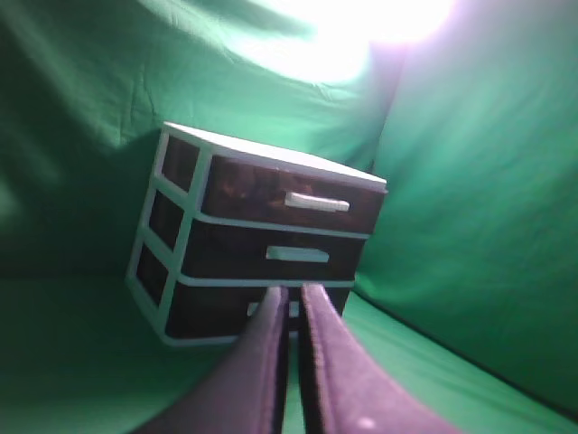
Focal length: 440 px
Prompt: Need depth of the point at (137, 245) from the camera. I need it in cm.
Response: 75.2 centimetres

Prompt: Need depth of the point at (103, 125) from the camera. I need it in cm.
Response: 70.8 centimetres

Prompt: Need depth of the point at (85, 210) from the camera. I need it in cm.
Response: 72.5 centimetres

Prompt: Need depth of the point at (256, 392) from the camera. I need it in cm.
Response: 7.0 centimetres

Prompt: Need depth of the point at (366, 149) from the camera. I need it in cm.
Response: 100.8 centimetres

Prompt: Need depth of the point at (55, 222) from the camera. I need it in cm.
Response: 70.5 centimetres

